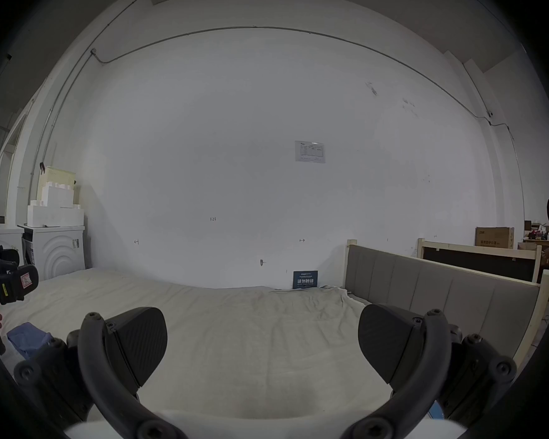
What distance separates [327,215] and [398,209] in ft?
2.249

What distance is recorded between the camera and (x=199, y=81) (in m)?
1.149

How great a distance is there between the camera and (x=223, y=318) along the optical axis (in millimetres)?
684

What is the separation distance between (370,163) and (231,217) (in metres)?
1.148

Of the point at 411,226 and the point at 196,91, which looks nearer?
the point at 196,91

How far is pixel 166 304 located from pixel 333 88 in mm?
1992

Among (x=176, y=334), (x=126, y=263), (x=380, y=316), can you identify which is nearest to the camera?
(x=380, y=316)

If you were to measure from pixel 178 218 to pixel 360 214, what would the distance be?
1.327 m

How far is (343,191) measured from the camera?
123.5 centimetres

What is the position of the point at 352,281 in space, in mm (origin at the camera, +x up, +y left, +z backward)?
(-382, -488, -1002)

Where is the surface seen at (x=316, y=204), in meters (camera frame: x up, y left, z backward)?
(0.105, -0.294, -1.215)

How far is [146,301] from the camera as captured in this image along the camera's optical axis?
0.702 metres

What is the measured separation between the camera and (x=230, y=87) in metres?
1.172

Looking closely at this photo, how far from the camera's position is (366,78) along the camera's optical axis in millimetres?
1298

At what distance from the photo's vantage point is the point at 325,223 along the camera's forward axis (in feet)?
3.994

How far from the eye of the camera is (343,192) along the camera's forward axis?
1235 millimetres

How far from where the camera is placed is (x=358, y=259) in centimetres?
97.8

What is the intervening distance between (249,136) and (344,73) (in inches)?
47.33

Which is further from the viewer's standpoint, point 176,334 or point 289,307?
point 289,307

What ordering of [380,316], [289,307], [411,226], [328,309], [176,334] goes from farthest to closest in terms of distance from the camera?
1. [411,226]
2. [289,307]
3. [328,309]
4. [176,334]
5. [380,316]

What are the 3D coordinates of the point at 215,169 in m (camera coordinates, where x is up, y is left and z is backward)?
(0.347, 0.405, -1.158)

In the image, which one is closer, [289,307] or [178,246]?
[289,307]

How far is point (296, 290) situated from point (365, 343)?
3.580ft
